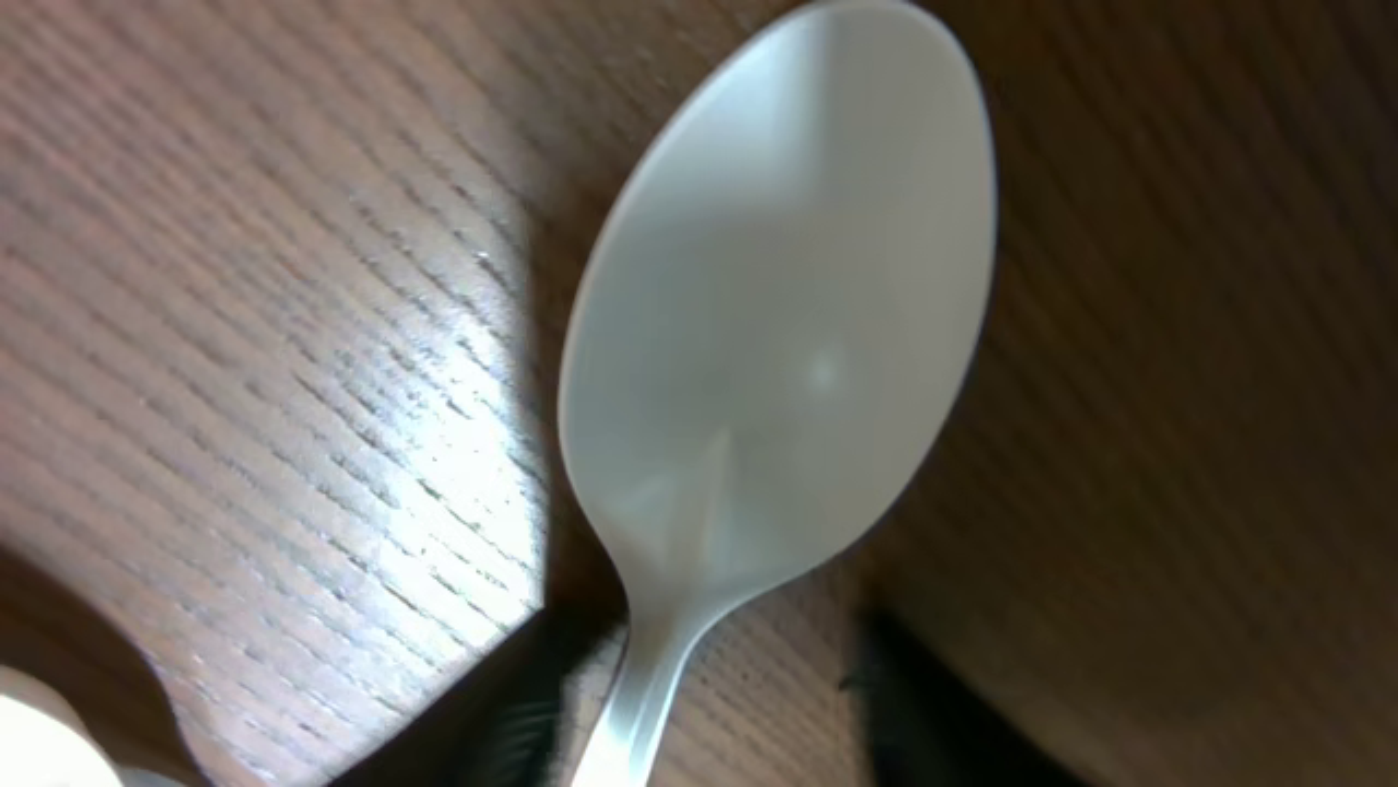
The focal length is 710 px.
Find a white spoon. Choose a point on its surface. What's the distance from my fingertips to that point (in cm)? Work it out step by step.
Where the fingertips would meet: pixel (698, 646), depth ≈ 9.5 cm
White spoon: pixel (774, 329), depth ≈ 7.0 cm
Ahead = object depth − fingertip depth = 7.0 − 9.5 = -2.5 cm
Right of the fingertips ≈ 0.8 cm
Down from the fingertips ≈ -4.0 cm
Distance = √(ahead² + right² + down²) = √((-2.5)² + 0.8² + (-4.0)²) = 4.8 cm
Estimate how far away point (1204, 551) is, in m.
0.090
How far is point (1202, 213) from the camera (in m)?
0.073
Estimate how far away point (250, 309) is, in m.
0.078
